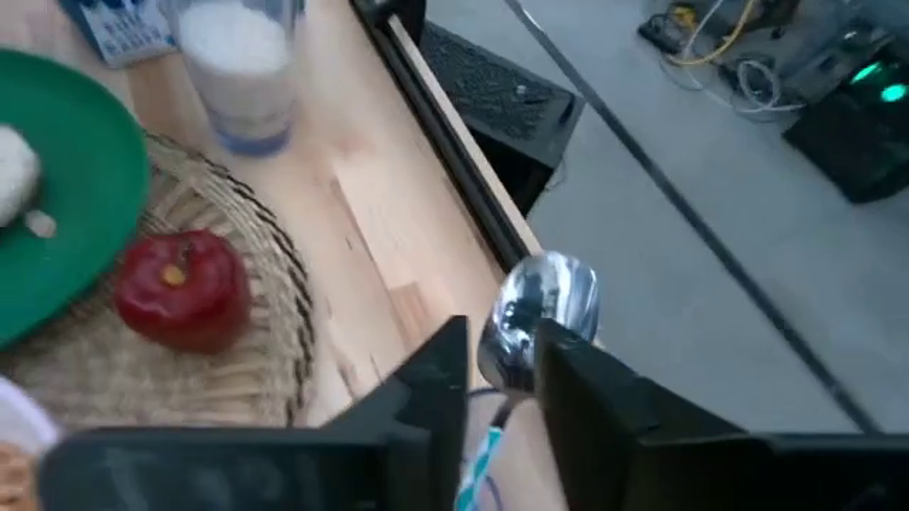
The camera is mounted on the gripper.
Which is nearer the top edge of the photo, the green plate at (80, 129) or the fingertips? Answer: The green plate at (80, 129).
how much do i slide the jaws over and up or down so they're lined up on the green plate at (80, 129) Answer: 0.285 metres left, 0.027 metres up.
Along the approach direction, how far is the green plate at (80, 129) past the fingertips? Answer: Around 0.243 metres.
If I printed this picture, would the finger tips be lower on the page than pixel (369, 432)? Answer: No.
